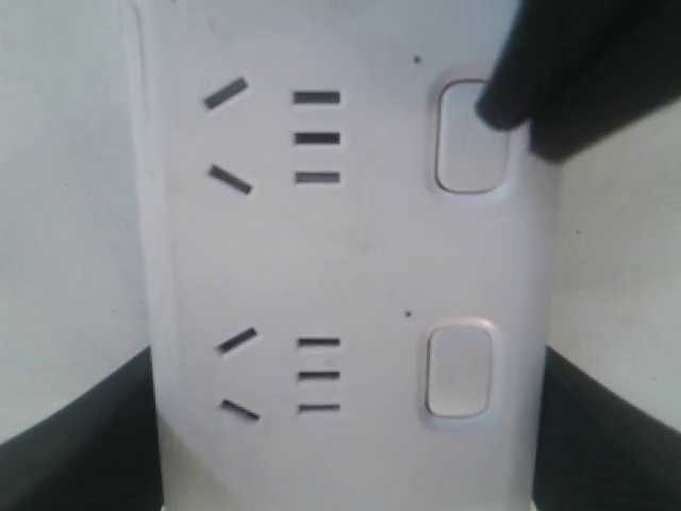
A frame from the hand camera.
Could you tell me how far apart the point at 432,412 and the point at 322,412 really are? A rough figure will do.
2 cm
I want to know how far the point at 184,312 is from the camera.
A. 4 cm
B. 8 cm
B. 8 cm
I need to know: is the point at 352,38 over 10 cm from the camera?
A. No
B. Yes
A. No
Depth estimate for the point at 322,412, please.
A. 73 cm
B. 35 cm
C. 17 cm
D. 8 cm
D. 8 cm
